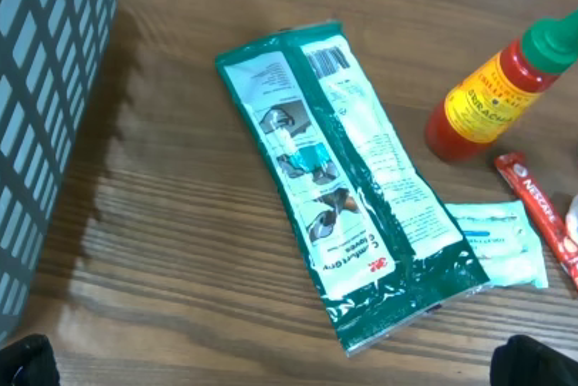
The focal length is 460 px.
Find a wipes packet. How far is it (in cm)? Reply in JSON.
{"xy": [386, 251], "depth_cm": 37.8}
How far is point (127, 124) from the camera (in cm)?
41.2
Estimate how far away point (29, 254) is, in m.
0.314
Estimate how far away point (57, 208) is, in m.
0.375
